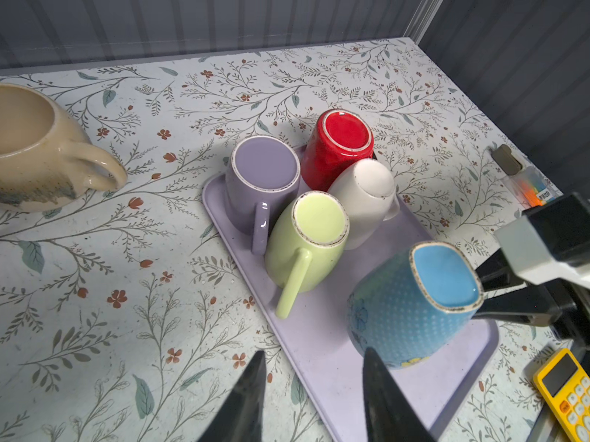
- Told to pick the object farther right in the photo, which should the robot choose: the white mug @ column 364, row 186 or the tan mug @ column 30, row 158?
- The white mug
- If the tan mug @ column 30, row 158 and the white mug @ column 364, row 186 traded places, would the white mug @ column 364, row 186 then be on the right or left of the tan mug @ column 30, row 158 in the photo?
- Left
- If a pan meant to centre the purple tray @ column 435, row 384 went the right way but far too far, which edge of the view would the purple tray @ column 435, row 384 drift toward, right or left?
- Left
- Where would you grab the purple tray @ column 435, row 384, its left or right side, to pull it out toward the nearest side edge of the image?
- Right
